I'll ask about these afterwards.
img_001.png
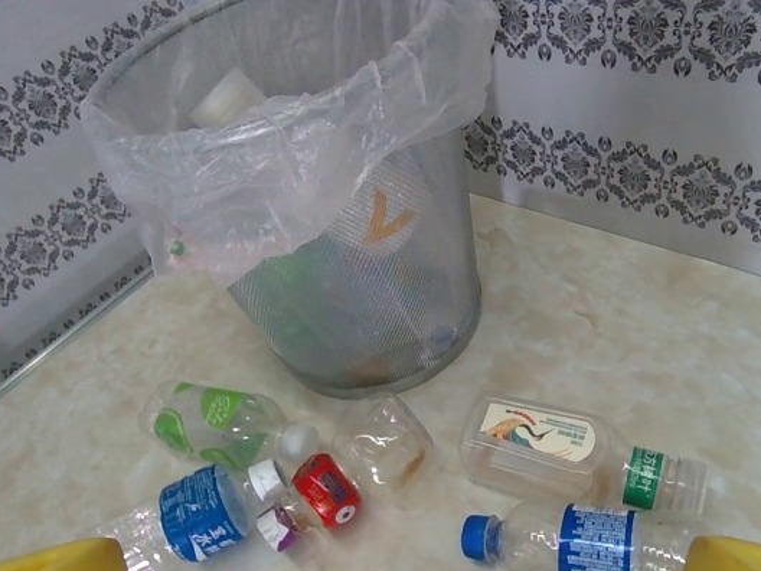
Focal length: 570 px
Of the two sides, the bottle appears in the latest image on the right.
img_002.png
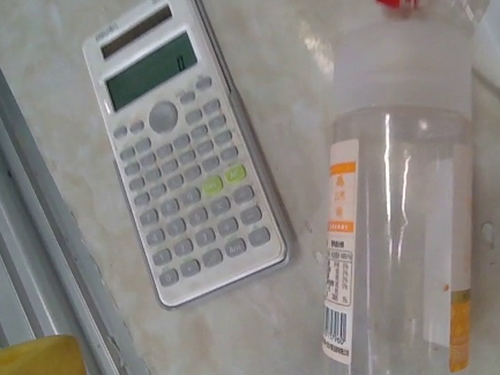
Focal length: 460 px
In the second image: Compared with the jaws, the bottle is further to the right in the image.
